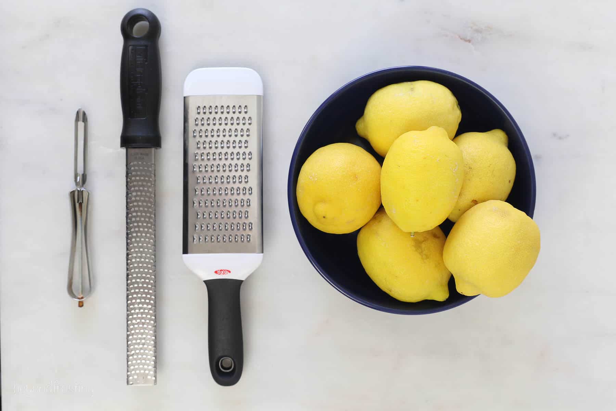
Looking through the camera, the metal vegetable peeler is about 592 millimeters away.
The yellow lemon at (x=407, y=112) lies at roughly 474 millimeters from the camera.
Measured point to point, the metal vegetable peeler at (x=80, y=223) and the yellow lemon at (x=407, y=112) are 327 millimeters apart.
A string stretched from the navy blue bowl at (x=343, y=131) to point (x=105, y=263) would measure 261 millimeters.
The distance between the lens and the navy blue bowl at (x=343, y=131) is 555 millimeters.
Seen from the camera, point (x=575, y=29) lies at a depth of 590 millimeters.
Relative to the camera, point (x=210, y=74) sits at a depth of 575 millimeters.
